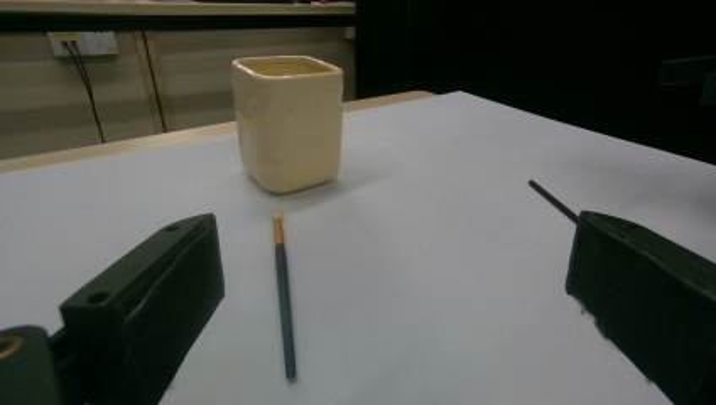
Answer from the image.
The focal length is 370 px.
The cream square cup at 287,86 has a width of 0.096 m.
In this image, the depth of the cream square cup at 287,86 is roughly 0.287 m.
